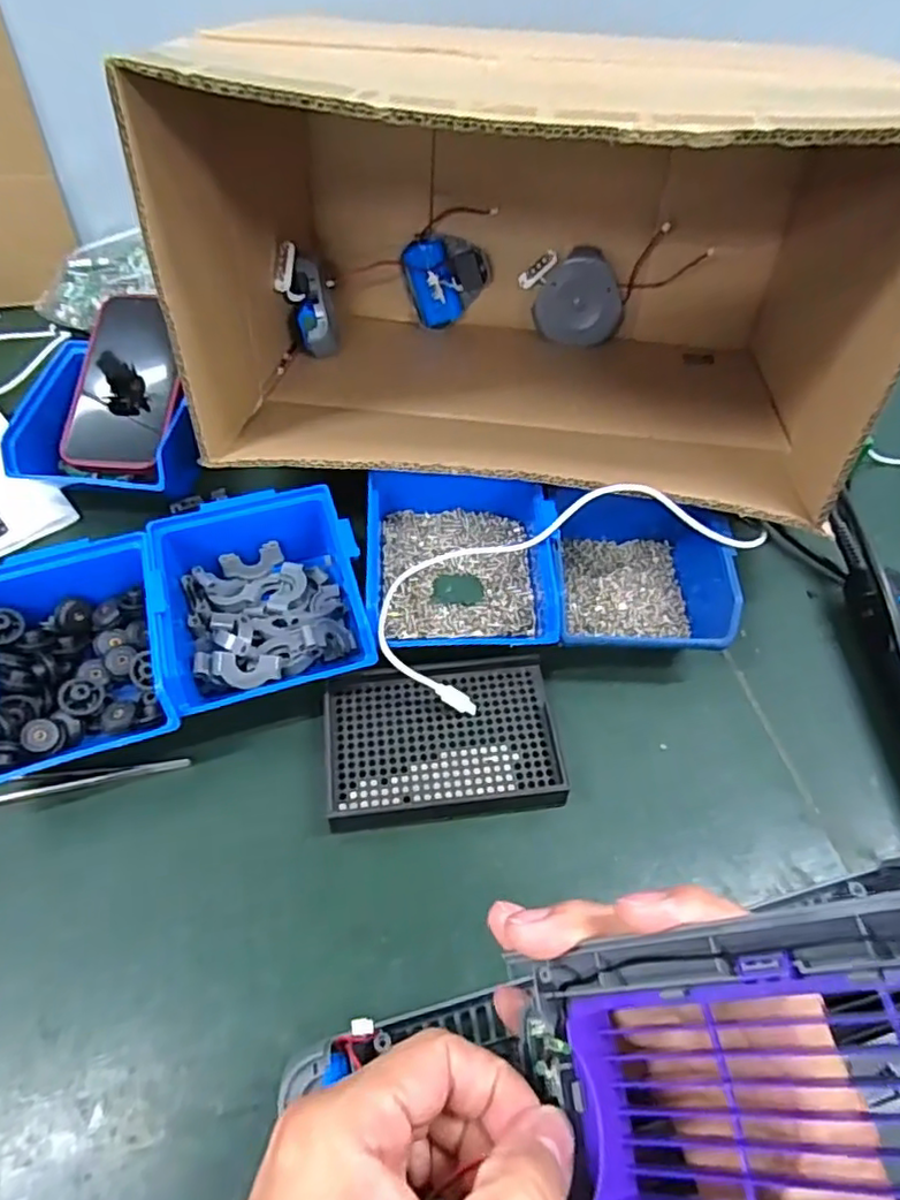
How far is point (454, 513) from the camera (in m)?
0.419
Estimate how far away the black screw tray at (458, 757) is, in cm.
40.4
